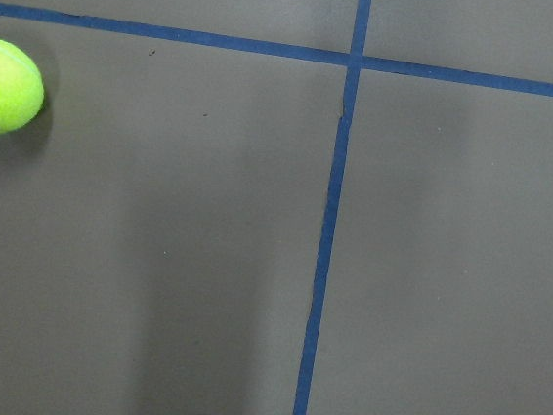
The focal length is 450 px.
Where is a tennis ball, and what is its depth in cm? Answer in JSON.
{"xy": [17, 80], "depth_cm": 31.0}
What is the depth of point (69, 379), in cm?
35.0
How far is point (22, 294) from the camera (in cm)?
35.3
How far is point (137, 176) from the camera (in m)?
0.354
